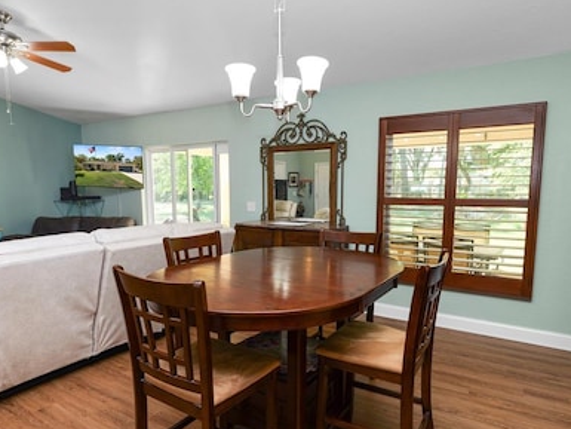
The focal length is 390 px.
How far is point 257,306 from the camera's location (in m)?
1.42

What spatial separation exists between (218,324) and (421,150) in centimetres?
282

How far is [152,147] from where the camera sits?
577 cm

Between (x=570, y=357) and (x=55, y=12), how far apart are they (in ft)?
15.5

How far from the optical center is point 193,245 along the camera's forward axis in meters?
2.38

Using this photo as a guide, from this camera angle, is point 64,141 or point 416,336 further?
point 64,141

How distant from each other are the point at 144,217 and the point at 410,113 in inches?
164

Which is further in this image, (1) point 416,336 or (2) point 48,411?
(2) point 48,411

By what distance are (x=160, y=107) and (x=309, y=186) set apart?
8.07 feet

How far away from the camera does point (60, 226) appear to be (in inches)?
219

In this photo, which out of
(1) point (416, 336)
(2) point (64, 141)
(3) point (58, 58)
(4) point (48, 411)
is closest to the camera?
(1) point (416, 336)

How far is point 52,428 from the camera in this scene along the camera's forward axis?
2054 mm

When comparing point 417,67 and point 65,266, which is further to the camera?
point 417,67

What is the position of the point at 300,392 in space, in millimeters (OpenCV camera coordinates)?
(66, 793, 1693)

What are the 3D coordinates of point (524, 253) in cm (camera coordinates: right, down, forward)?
(193, 32, 319)

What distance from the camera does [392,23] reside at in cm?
278

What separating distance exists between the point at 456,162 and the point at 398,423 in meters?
2.21

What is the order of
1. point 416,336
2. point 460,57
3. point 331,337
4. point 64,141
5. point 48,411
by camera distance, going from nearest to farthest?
point 416,336, point 331,337, point 48,411, point 460,57, point 64,141

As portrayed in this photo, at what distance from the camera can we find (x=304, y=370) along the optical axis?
172 cm

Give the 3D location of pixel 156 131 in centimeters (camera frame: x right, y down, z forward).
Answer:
(-183, -115, 562)

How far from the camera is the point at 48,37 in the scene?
11.7ft

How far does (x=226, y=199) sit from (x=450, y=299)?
9.45 feet

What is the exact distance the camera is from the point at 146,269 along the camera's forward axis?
116 inches
